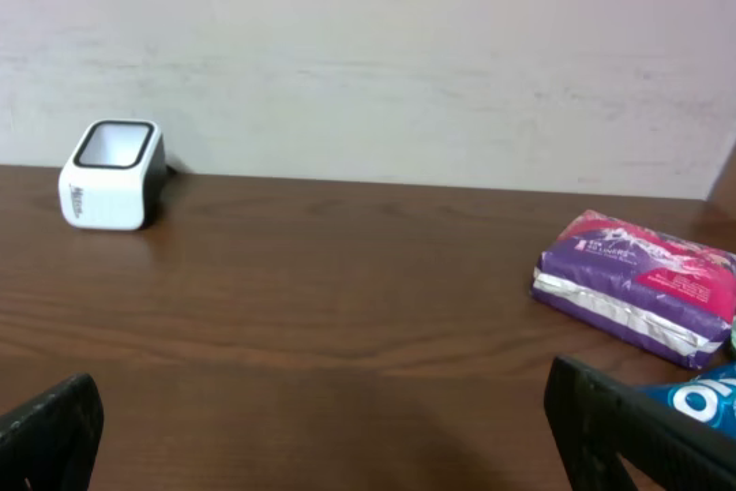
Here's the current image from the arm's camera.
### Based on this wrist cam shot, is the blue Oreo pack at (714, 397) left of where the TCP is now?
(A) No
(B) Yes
A

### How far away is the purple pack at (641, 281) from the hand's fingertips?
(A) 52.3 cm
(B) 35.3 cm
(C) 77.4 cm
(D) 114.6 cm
B

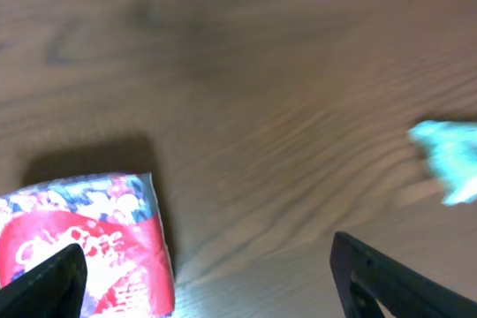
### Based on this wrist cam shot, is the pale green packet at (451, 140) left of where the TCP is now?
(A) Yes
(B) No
B

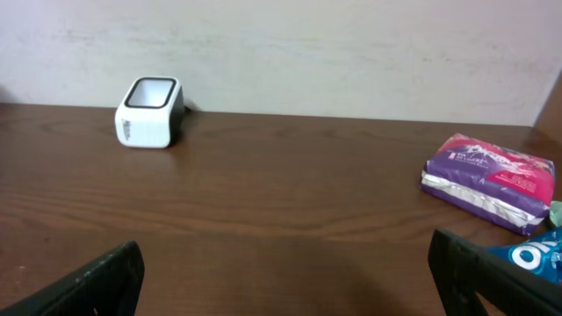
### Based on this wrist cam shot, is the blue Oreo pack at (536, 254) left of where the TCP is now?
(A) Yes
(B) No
B

